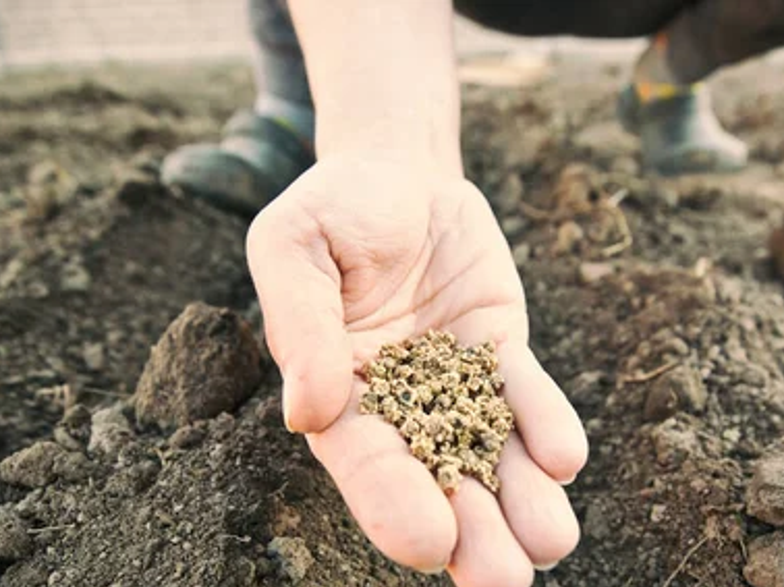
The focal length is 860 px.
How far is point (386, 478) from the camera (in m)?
0.446
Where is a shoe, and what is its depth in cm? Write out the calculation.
Pixel: (241, 164)
Edge pixels: (162, 181), (310, 150)
Size in the image = sqrt((310 - 162)**2 + (181 - 150)**2) = 151 px
Physical size ~ 15.1 cm
Distance from the camera = focal length * physical size / size in the image = 860 * 15.1 / 151 = 86.0 cm
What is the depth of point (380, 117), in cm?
61.5
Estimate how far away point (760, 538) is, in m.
0.520
